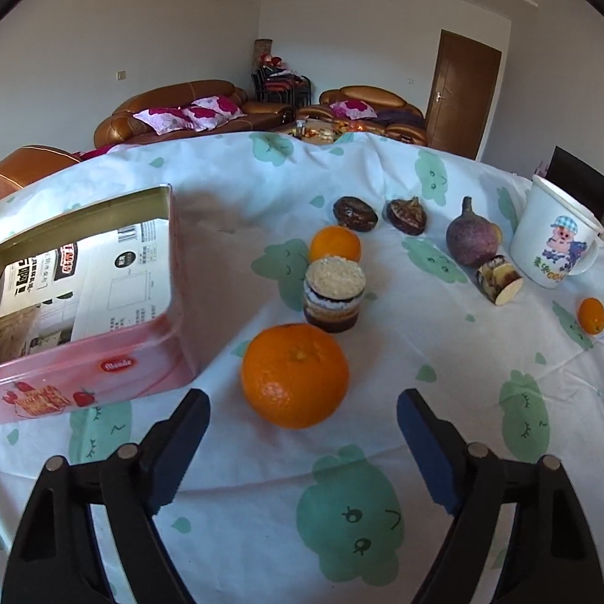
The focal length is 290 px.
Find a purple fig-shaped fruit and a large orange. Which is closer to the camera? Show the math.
Purple fig-shaped fruit: pixel (470, 240), depth ≈ 19.8 cm
Large orange: pixel (294, 373), depth ≈ 10.8 cm
Comparison: 10.8 < 19.8
Closer: large orange
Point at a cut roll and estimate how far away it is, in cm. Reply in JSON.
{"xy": [498, 283], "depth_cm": 18.0}
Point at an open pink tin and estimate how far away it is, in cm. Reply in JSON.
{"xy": [73, 370], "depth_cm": 9.5}
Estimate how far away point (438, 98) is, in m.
2.76
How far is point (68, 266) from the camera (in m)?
0.18
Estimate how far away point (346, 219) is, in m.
0.23
